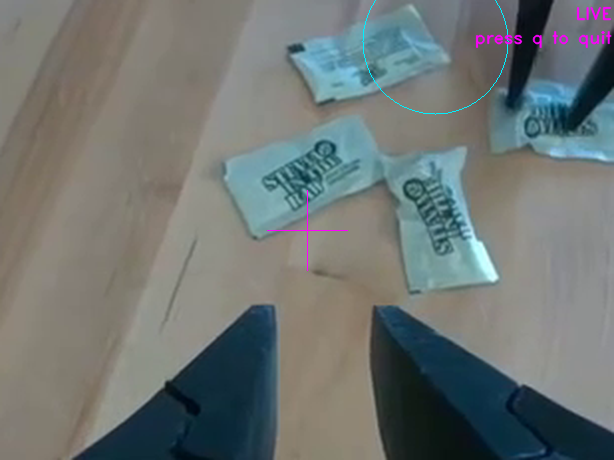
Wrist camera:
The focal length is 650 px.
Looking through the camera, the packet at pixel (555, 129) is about 266 millimetres away.
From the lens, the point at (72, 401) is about 212 millimetres away.
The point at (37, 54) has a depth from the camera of 269 millimetres.
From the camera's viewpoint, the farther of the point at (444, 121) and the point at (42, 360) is the point at (444, 121).
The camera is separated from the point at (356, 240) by 243 millimetres.
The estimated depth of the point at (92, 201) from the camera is 242 millimetres.
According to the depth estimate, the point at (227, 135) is 258 millimetres from the camera.
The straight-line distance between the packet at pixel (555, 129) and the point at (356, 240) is 96 millimetres.
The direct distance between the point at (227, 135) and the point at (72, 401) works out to 115 millimetres.
